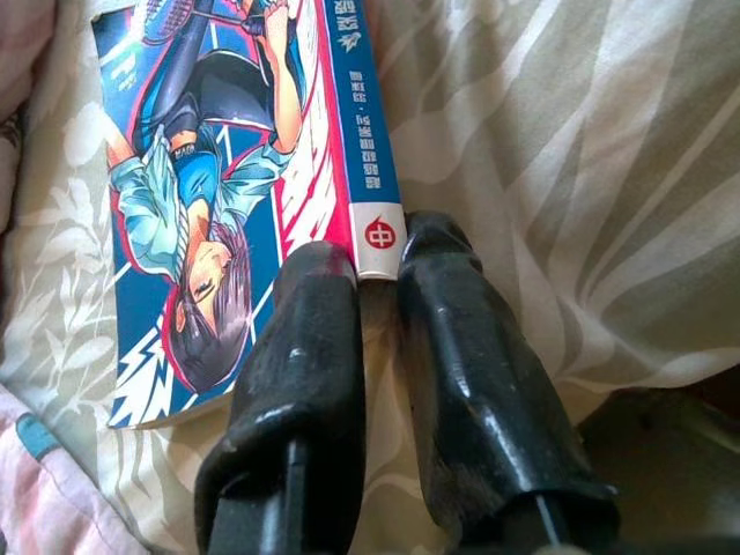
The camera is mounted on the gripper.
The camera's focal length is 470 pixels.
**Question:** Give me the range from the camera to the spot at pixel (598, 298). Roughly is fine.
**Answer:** ~11 centimeters

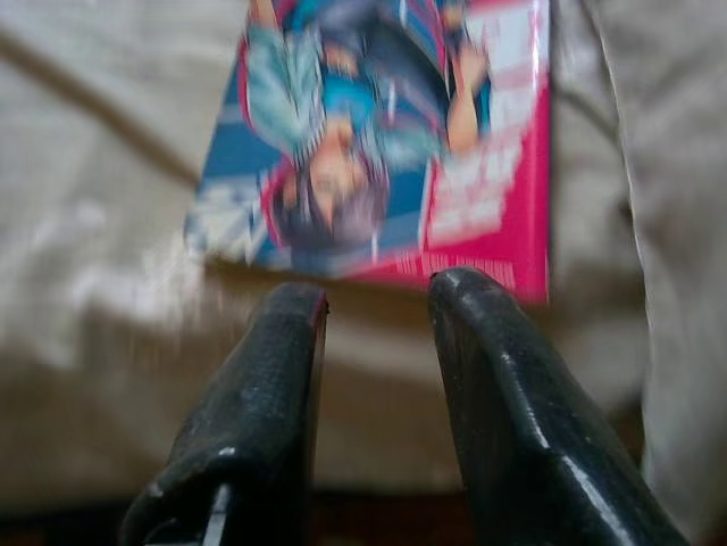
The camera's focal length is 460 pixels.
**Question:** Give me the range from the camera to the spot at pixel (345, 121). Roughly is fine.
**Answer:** ~21 centimeters

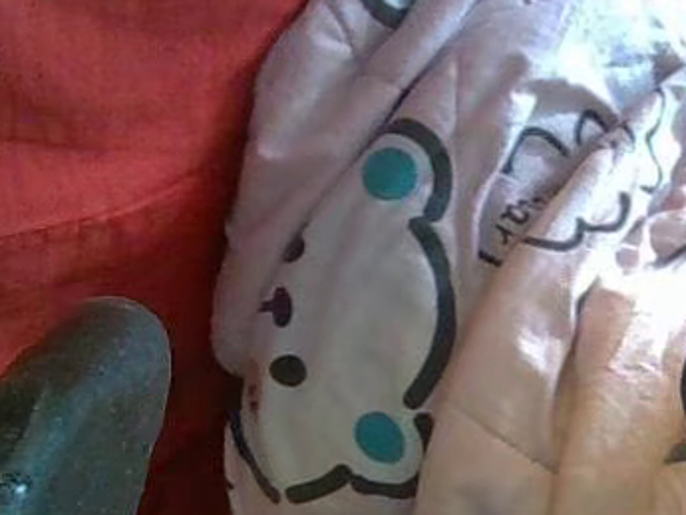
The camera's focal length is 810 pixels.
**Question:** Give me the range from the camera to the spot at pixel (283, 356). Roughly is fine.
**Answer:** ~42 centimeters

